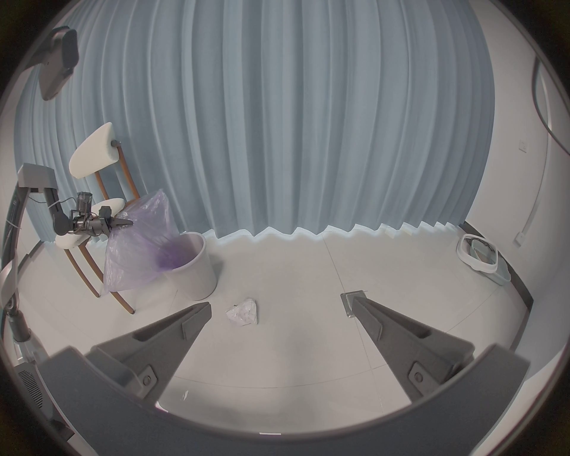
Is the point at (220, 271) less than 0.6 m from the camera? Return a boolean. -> False
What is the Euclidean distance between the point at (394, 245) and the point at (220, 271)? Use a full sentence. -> The straight-line distance between the point at (394, 245) and the point at (220, 271) is 1.046 m.
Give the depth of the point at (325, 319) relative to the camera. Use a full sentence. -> The point at (325, 319) sits 0.535 m from the camera.
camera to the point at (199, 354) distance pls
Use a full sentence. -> The z-distance from the camera to the point at (199, 354) is 0.410 m.
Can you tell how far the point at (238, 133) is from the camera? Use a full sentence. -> The camera sees the point at (238, 133) at a depth of 0.605 m.
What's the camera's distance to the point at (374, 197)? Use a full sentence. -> The estimated depth of the point at (374, 197) from the camera is 0.830 m.
